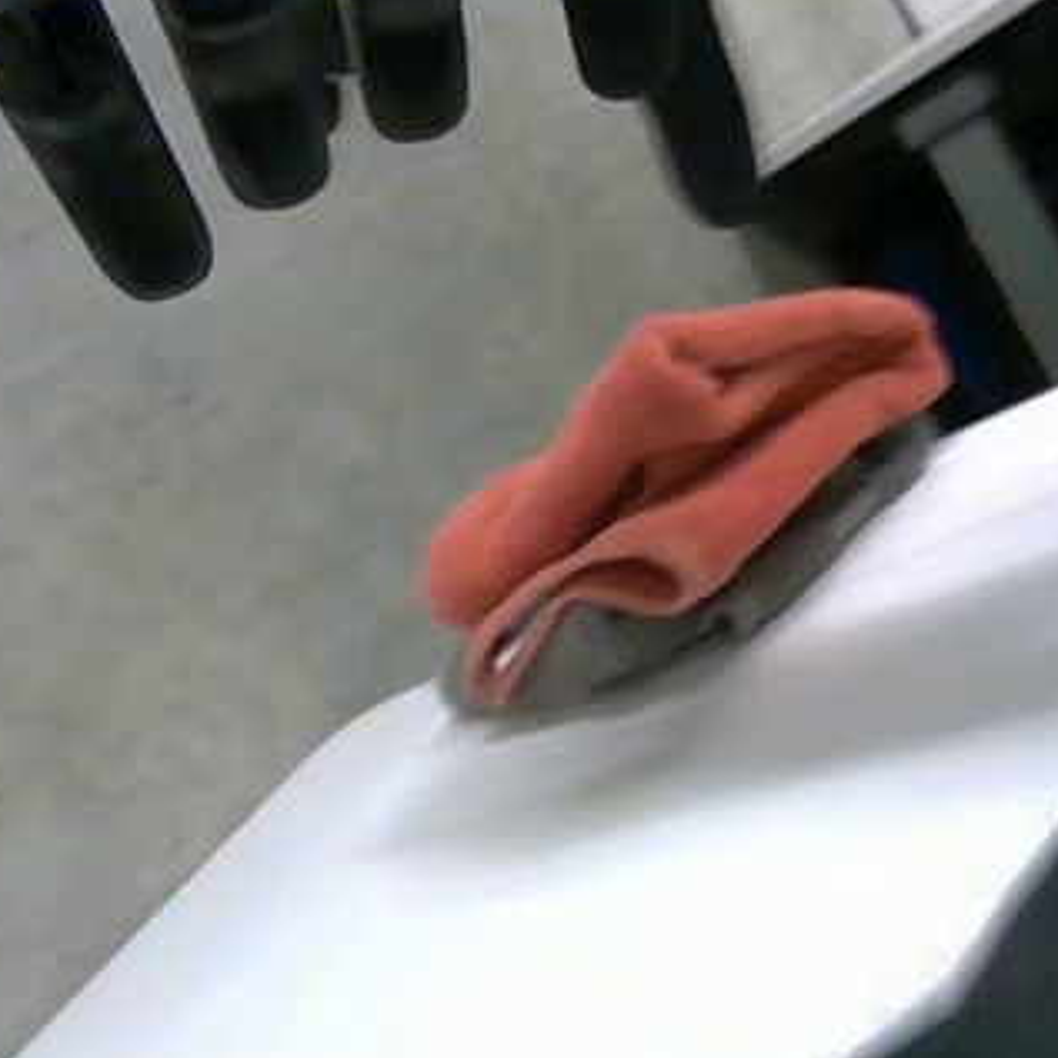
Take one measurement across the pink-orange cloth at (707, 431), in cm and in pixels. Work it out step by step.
Physical size: about 23.8 cm
Edges: (467, 641), (870, 290)
Size in the image = sqrt((870 - 467)^2 + (641 - 290)^2) = 534 px
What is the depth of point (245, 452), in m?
0.938
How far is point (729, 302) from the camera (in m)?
1.605
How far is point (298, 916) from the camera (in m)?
0.594
